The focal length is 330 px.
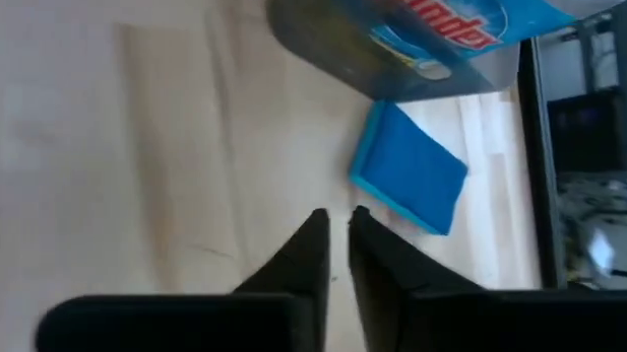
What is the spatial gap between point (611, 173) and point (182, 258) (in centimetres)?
274.9

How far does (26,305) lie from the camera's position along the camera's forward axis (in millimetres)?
135

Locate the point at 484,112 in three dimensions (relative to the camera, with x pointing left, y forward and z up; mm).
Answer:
(-174, 335, 65)

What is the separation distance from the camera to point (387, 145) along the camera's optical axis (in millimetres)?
236

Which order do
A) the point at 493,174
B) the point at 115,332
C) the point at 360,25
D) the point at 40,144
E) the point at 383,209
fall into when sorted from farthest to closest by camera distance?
the point at 493,174 > the point at 383,209 > the point at 360,25 > the point at 40,144 > the point at 115,332

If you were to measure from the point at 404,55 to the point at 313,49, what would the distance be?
54 mm

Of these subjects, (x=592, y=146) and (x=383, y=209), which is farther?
(x=592, y=146)

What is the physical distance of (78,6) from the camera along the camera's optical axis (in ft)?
0.48

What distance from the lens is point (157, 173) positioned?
0.541ft

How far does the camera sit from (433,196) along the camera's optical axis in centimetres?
25.8

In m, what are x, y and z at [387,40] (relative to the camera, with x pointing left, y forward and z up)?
(-0.038, 0.169, 0.070)

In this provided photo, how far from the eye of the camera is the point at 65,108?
144 millimetres

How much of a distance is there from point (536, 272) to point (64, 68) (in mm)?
471

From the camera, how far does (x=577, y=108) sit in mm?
2150

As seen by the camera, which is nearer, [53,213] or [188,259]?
[53,213]

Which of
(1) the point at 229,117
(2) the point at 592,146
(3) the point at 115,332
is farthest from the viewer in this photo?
(2) the point at 592,146

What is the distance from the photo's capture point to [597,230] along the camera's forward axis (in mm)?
2606

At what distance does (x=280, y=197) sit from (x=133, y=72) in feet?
0.34

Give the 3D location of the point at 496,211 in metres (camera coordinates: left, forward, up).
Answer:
(-0.189, 0.339, -0.037)

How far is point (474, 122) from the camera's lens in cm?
32.4

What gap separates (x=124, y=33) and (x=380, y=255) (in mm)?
160

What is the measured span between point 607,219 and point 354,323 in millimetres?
3232

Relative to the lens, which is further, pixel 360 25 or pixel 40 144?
pixel 360 25
